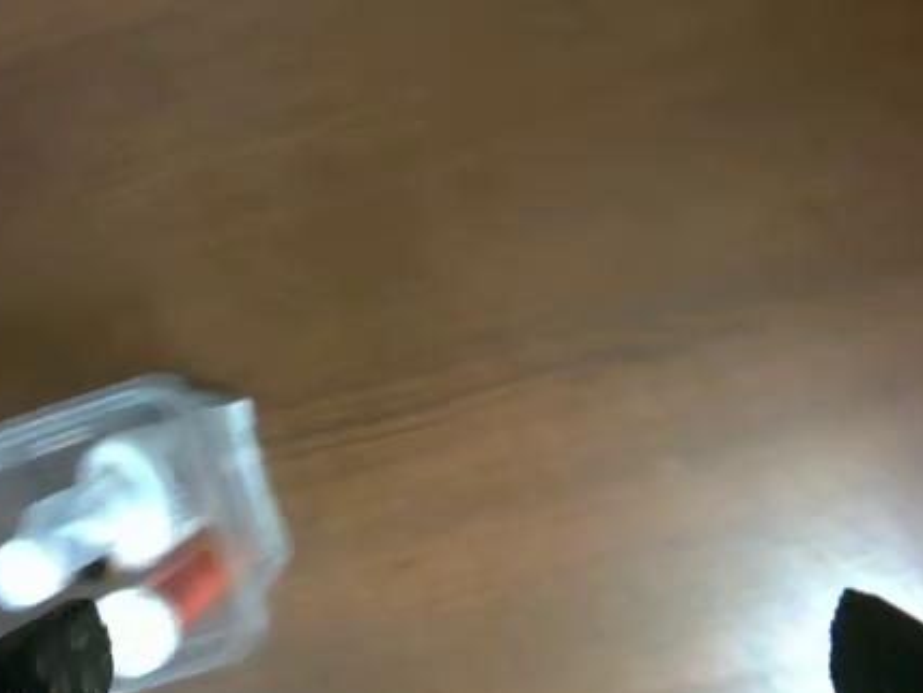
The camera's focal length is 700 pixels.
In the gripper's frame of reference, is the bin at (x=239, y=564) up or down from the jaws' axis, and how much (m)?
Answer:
Down by 0.162 m
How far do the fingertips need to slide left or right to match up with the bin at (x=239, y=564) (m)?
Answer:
Left by 0.106 m
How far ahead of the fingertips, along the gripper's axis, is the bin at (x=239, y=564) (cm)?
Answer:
21.6 cm
